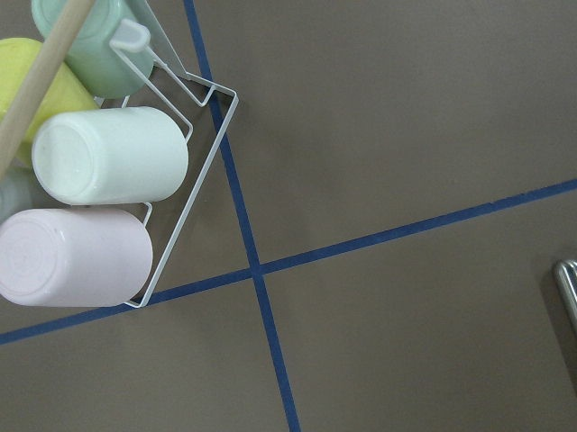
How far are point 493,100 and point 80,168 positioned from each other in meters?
0.38

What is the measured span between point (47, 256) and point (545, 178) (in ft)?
1.40

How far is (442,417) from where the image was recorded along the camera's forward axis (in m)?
0.38

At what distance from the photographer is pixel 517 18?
1.400 ft

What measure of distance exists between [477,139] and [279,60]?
0.21 meters

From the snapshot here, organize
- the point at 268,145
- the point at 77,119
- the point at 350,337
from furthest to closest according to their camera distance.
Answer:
the point at 268,145 > the point at 350,337 > the point at 77,119

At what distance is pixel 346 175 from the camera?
41.1 centimetres

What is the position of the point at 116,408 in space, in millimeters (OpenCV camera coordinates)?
(-160, 177, 389)

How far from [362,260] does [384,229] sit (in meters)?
0.04

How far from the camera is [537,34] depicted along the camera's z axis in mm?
424

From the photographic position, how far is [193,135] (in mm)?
422

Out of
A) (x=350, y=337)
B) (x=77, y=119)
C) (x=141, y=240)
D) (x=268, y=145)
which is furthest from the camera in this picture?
(x=268, y=145)

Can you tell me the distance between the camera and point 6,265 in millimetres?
248

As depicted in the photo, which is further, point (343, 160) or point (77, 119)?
point (343, 160)

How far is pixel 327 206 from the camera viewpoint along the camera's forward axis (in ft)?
1.34

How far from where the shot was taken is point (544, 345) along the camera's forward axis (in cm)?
38.4

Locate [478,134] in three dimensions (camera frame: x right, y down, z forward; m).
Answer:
(0.186, -0.083, 0.412)

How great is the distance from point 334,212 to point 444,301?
0.436 feet

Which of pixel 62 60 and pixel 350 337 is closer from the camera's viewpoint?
pixel 62 60

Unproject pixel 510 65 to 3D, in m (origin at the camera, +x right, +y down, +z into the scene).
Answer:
(0.223, -0.154, 0.421)

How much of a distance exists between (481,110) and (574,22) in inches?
5.42

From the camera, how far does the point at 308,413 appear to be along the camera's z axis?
1.258ft

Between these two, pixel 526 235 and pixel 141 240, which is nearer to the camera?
pixel 141 240
